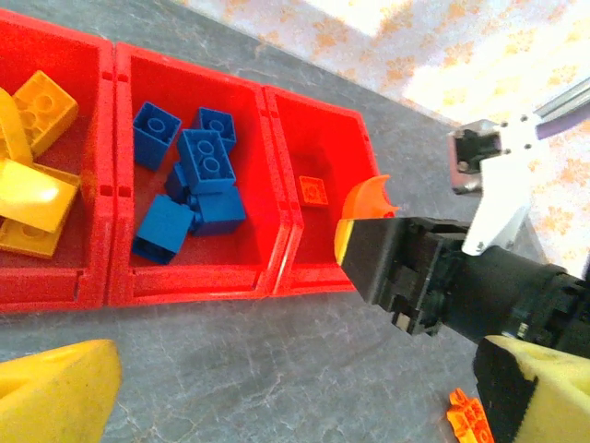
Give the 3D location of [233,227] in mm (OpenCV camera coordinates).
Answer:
(-49, 4, 316)

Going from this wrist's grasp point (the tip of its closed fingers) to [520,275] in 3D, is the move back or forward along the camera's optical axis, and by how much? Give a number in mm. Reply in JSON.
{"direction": "forward", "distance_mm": 90}

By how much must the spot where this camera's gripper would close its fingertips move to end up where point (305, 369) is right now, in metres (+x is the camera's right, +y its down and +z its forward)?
(0.012, 0.094, 0.223)

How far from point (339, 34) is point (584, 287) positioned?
1.549ft

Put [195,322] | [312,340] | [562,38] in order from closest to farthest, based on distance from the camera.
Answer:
1. [195,322]
2. [312,340]
3. [562,38]

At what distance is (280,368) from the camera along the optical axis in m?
0.304

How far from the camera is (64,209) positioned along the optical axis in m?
0.222

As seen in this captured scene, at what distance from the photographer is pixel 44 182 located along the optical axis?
8.47 inches

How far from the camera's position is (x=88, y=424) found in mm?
82

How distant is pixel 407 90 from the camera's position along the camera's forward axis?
638 mm

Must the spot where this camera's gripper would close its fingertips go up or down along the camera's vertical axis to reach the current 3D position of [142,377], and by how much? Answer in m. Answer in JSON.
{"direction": "down", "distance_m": 0.072}

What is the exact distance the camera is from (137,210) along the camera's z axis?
0.293 metres

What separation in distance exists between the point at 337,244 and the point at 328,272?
0.069 metres

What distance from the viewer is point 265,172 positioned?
0.290m

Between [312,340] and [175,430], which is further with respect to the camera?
[312,340]

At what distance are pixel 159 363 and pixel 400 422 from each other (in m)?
0.235

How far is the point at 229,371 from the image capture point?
0.281 metres

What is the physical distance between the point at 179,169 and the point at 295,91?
245mm

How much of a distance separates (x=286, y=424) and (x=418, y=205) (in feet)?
1.140

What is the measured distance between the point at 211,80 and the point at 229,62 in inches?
6.15

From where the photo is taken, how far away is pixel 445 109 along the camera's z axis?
0.691 metres

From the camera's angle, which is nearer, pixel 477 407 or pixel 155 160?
pixel 155 160

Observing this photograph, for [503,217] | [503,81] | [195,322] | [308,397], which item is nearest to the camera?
[503,217]

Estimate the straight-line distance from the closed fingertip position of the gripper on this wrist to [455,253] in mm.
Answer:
137

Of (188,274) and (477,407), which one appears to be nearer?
(188,274)

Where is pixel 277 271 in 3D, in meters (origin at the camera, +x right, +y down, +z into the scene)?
(-0.010, 0.039, 0.284)

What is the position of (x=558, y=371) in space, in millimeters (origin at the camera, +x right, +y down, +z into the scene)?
(52, 29, 70)
